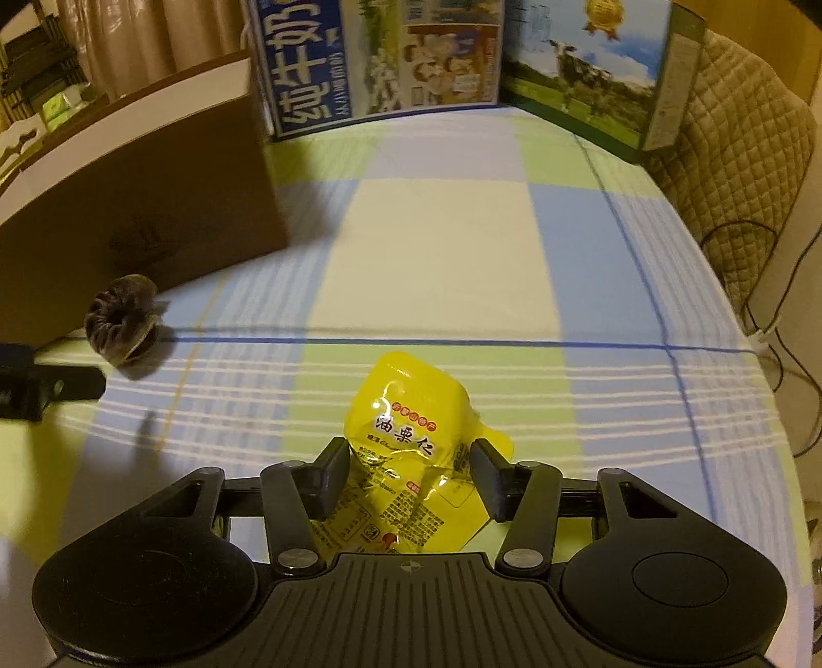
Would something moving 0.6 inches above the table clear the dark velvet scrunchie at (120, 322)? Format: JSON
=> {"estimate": false}
